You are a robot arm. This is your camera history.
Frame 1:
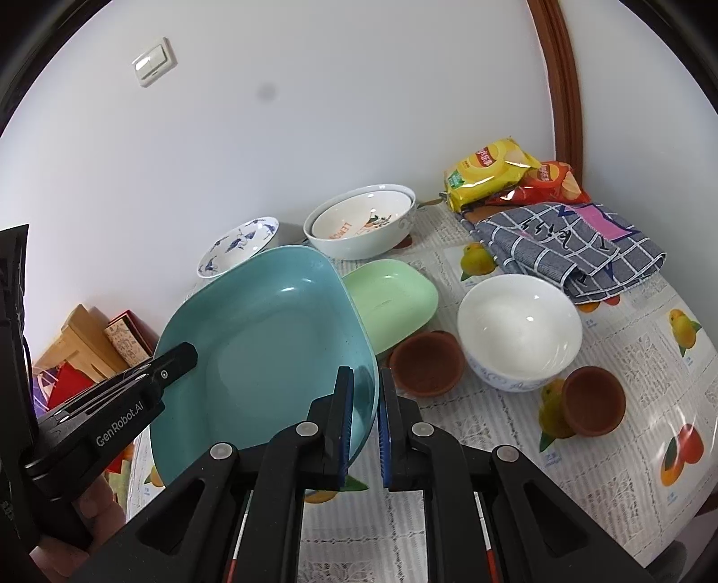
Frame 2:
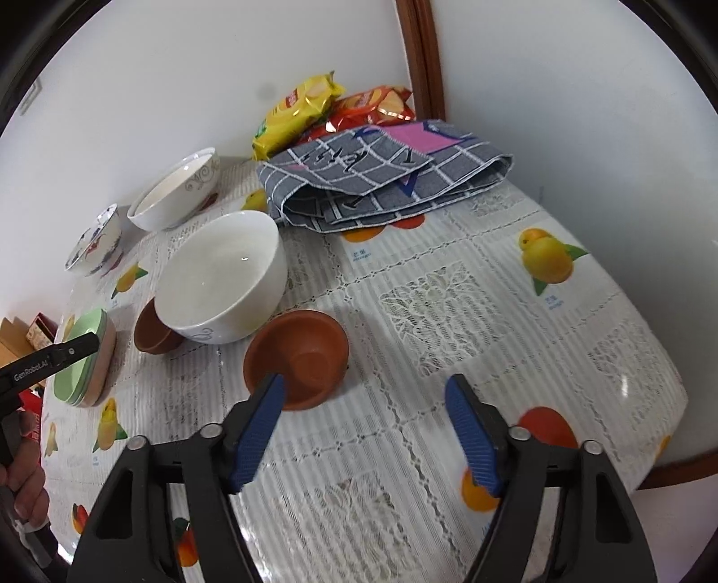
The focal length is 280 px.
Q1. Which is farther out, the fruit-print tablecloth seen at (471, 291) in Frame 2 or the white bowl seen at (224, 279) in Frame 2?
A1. the white bowl

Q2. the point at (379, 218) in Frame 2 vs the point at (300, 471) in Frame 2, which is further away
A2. the point at (379, 218) in Frame 2

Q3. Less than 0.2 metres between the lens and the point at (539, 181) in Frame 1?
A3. no

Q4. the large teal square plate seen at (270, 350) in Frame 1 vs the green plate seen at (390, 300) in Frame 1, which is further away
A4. the green plate

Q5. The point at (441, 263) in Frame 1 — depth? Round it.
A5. about 0.39 metres

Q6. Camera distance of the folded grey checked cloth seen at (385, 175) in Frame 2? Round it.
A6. about 0.27 metres

